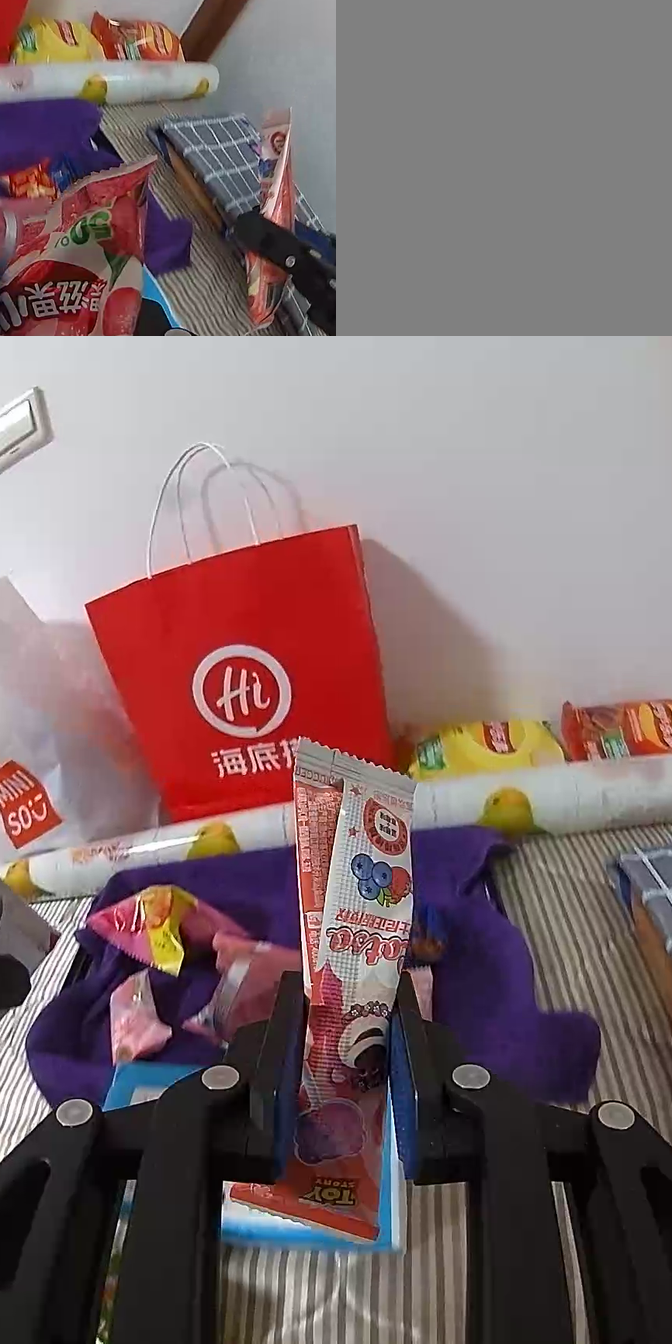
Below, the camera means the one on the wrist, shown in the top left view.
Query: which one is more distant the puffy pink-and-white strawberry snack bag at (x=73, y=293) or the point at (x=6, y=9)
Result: The point at (x=6, y=9)
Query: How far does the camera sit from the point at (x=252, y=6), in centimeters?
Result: 70 centimeters
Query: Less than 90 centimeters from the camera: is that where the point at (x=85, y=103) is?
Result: Yes
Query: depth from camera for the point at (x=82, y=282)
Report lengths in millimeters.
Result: 86 millimeters
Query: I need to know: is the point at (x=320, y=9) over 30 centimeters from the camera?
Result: Yes
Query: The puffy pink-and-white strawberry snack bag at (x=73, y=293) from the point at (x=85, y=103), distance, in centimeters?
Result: 35 centimeters
